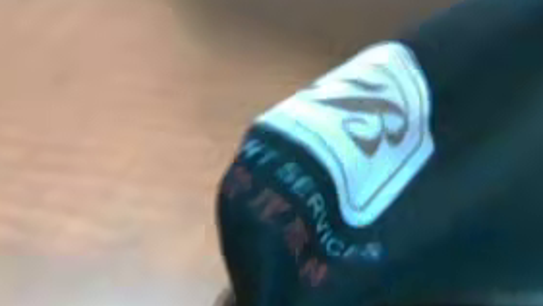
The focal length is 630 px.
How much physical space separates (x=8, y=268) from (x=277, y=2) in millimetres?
223

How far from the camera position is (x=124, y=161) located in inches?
14.58

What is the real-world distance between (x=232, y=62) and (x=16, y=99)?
0.13 meters

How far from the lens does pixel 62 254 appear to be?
14.15 inches

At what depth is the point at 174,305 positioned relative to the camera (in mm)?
363

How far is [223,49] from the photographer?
0.39 m

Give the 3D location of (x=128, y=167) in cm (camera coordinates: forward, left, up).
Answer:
(37.0, 8.4, -0.8)

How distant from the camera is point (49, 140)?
0.37m

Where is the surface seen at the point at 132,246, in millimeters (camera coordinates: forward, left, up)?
(364, 80, -53)

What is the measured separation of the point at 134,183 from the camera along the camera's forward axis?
37.0 centimetres

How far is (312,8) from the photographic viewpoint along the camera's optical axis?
39.7cm

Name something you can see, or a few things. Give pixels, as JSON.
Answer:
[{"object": "white label", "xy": [360, 128]}]

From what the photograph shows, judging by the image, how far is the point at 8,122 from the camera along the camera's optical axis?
366mm
